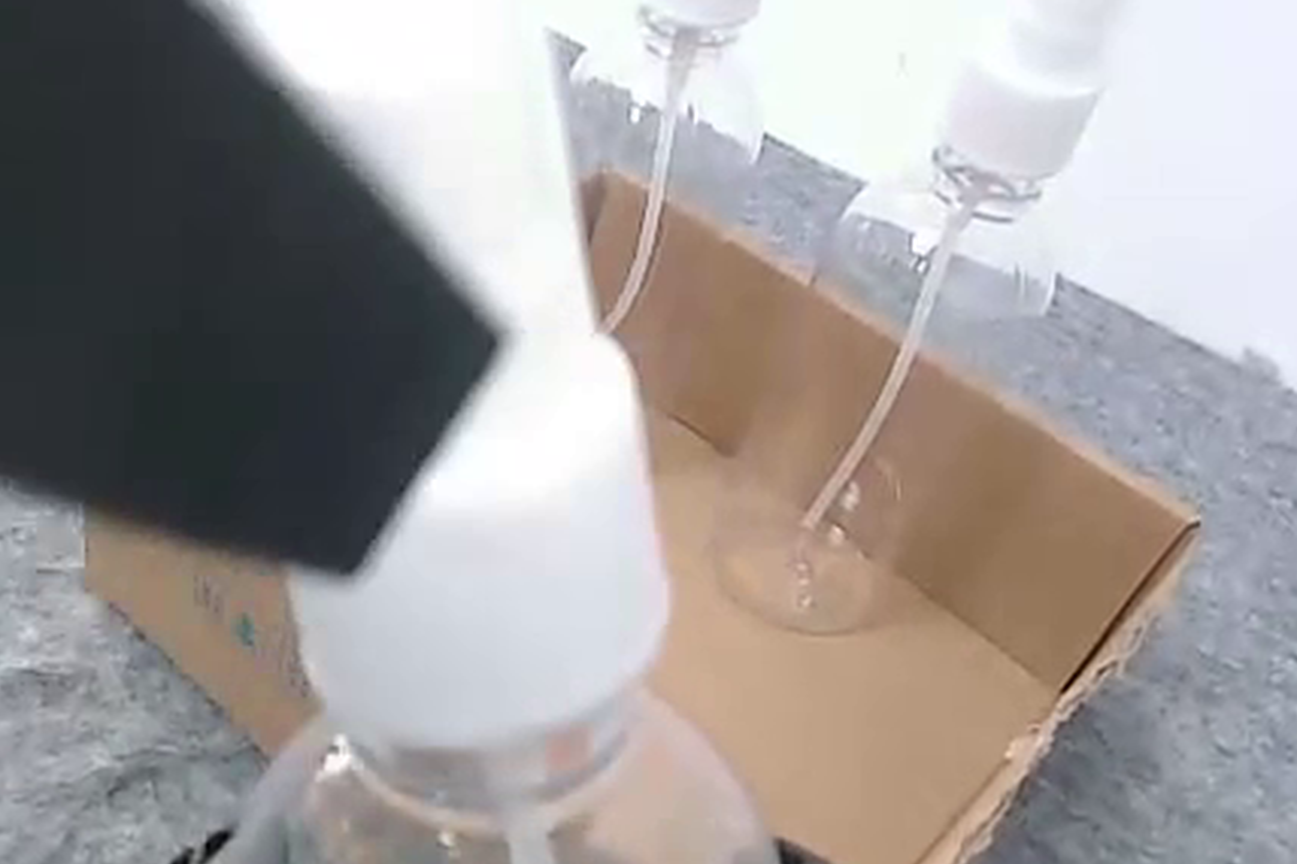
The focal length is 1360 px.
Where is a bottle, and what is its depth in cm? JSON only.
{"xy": [934, 250], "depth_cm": 24.9}
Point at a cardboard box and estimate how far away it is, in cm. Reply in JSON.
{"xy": [886, 744], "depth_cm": 28.3}
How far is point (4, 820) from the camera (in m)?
0.234
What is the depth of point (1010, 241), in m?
0.243
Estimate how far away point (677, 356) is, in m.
0.333
